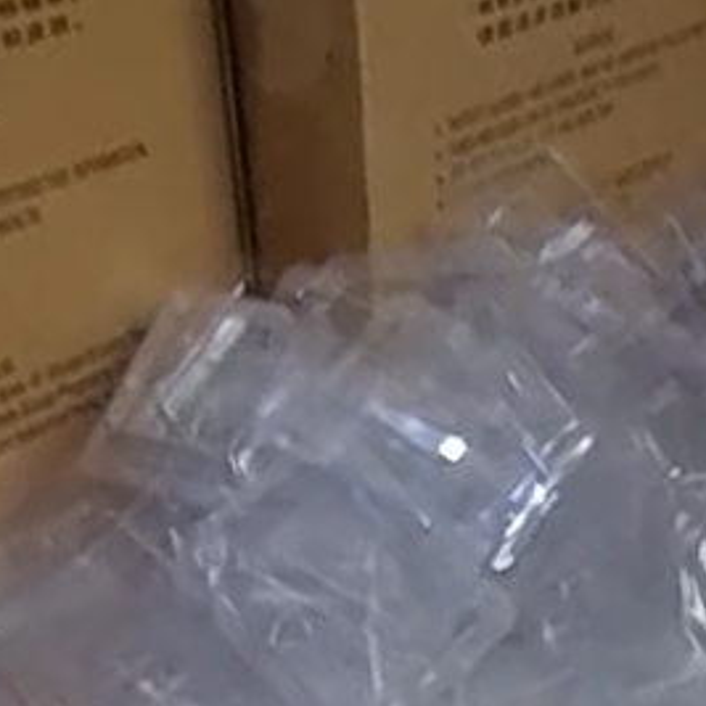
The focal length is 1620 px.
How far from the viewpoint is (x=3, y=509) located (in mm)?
640

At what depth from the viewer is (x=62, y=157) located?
62.0 cm

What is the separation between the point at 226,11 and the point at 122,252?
104 mm

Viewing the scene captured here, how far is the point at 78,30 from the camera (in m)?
0.610

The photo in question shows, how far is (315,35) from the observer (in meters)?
0.628

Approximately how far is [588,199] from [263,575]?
28.4cm

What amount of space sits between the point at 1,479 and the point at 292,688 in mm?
171

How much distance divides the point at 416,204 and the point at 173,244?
0.326 ft

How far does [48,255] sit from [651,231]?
0.294m

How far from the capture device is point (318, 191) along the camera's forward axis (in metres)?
0.671

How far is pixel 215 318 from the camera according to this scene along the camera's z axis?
0.673 meters

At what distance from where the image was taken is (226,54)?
0.649 metres

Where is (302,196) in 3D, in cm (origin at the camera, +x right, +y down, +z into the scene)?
(-2.1, -6.5, 67.6)

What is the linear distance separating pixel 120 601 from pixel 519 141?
0.265 meters

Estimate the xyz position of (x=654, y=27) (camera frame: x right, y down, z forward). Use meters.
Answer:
(0.141, -0.152, 0.743)

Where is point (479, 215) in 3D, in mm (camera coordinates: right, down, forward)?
(55, -59, 694)

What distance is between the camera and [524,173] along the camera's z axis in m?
0.712

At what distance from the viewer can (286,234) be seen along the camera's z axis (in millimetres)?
692
